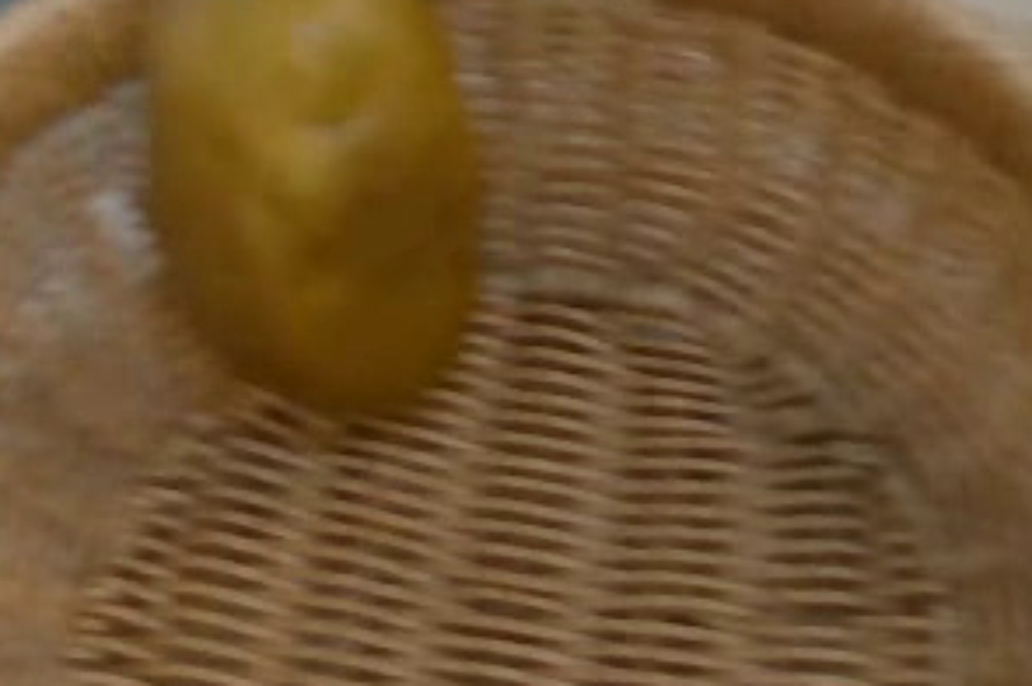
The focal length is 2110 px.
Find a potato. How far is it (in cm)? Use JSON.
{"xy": [306, 162], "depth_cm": 36.5}
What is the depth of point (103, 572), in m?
0.41
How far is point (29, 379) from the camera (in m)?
0.41
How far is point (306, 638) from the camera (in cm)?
40.7
